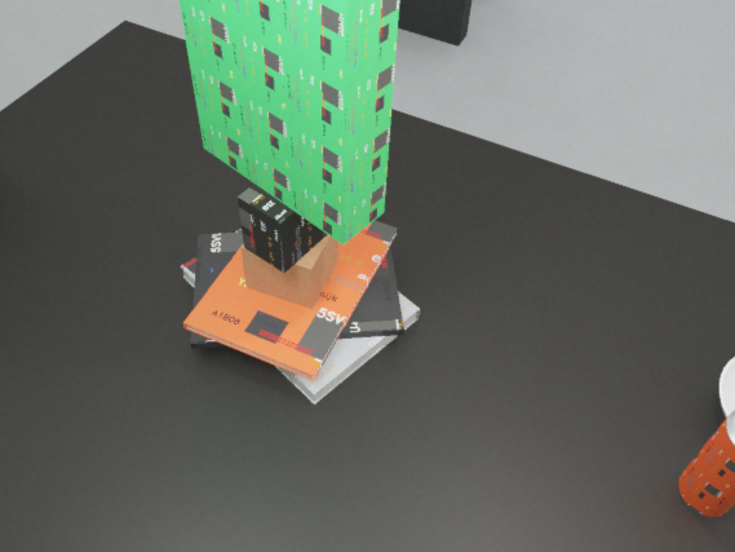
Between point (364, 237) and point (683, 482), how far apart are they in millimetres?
447

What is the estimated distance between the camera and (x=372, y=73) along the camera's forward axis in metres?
0.581

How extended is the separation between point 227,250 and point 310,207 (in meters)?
0.240

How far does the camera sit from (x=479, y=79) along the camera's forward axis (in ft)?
8.005

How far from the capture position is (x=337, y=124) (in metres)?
0.599

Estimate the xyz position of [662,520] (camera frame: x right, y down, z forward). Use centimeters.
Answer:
(29.7, 24.5, 75.0)

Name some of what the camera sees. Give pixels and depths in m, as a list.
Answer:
- can (731, 462): 0.674 m
- box (288, 23): 0.566 m

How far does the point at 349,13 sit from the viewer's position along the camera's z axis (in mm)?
516

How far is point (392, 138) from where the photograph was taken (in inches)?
43.68

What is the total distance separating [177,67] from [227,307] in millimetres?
545

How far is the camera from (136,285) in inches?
36.04

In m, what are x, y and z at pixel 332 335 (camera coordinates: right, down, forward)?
(-0.039, 0.066, 0.825)

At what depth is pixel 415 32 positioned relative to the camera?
2.597m

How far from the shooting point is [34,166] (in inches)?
41.08

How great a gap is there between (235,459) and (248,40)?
1.386 ft
